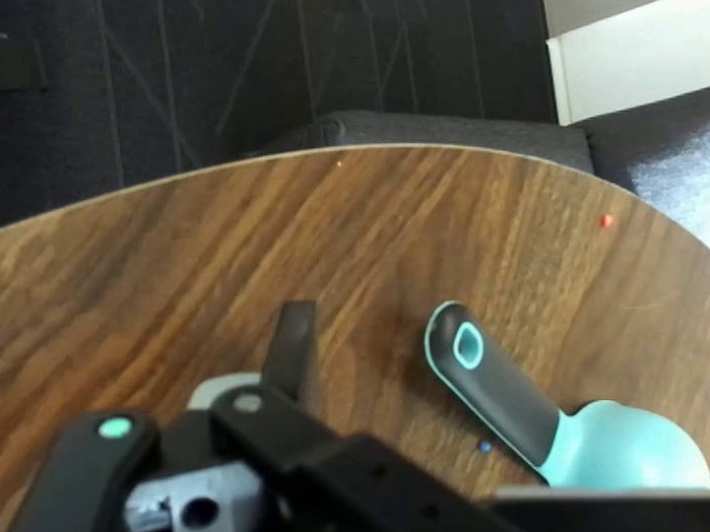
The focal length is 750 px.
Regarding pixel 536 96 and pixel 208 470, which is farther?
pixel 536 96

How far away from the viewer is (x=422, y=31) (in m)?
1.647

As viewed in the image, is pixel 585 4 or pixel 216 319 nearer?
pixel 216 319

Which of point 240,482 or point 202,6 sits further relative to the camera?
point 202,6

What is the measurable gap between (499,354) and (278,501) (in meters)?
0.136

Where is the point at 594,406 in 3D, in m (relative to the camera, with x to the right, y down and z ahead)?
(0.087, 0.051, 0.271)

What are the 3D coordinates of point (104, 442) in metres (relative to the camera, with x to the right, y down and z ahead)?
(-0.035, 0.024, 0.106)

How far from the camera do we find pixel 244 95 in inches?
53.63

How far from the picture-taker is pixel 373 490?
0.293 ft

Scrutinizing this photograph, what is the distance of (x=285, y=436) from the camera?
109mm

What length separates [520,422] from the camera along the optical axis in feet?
0.767

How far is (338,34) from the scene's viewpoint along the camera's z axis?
1504 mm

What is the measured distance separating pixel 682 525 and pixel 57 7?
1.257 meters

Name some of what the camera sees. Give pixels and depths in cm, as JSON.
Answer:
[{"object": "cup", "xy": [626, 452], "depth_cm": 24.8}]

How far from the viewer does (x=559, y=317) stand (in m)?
0.266

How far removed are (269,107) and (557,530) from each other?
1361 mm

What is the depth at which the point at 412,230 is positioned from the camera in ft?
0.724

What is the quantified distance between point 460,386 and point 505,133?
1.092m
